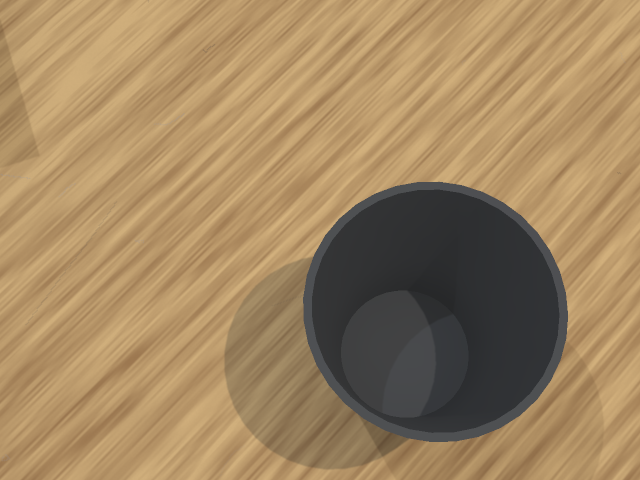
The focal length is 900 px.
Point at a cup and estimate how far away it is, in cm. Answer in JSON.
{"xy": [435, 311], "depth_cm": 41.0}
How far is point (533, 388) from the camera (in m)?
0.301
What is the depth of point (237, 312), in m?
0.413
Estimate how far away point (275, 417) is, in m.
0.400
